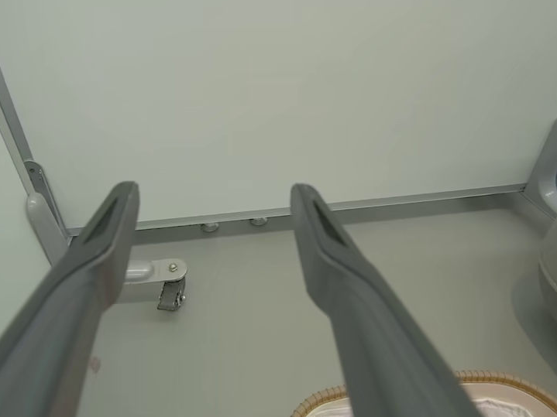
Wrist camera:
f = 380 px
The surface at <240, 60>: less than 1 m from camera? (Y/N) Y
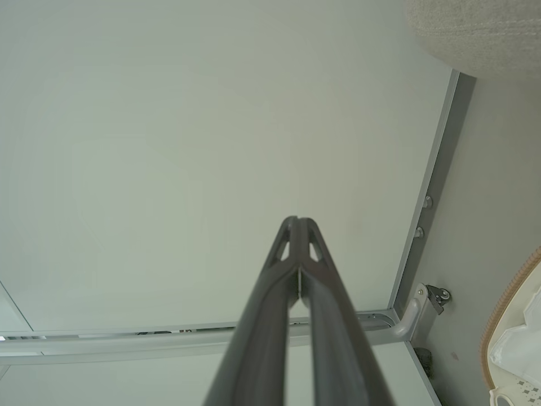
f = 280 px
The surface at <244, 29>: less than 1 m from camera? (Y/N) Y
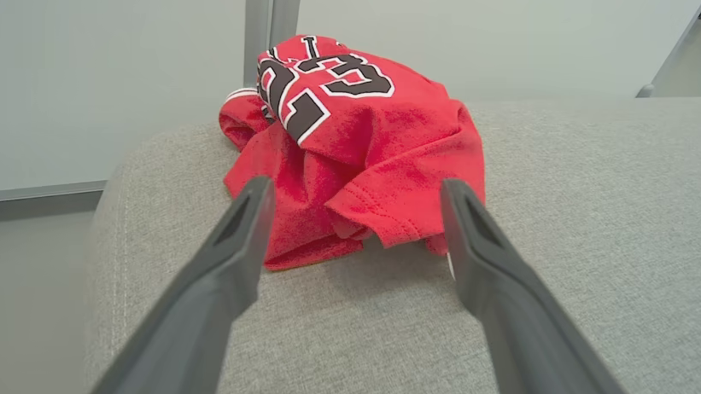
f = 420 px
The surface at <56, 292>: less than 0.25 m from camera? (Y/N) N
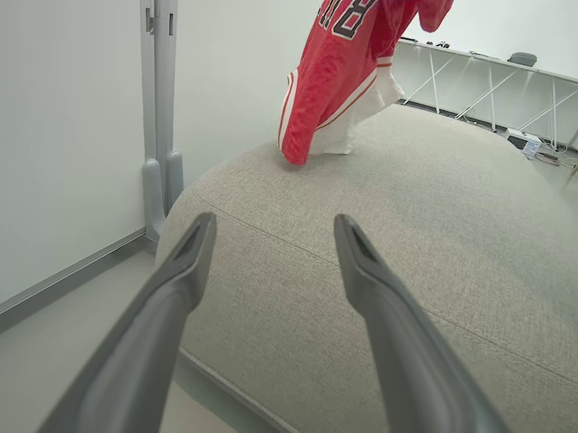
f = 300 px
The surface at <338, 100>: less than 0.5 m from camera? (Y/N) Y
